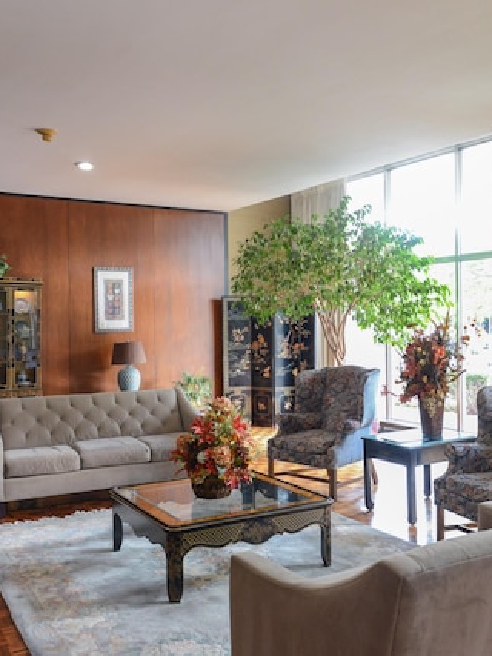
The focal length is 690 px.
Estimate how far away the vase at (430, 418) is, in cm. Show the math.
Endpoints: (431, 397), (434, 440)
True size ≈ 31.3 cm
Size in pixels = √((434 − 431)² + (440 − 397)²) = 43 px
Depth = focal length × true size / size in pixels = 690 × 31.3 / 43 = 502.3 cm
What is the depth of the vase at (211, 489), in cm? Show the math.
Endpoints: (192, 491), (232, 487)
True size ≈ 23.2 cm
Size in pixels = √((232 − 192)² + (491 − 487)²) = 40 px
Depth = focal length × true size / size in pixels = 690 × 23.2 / 40 = 400.2 cm
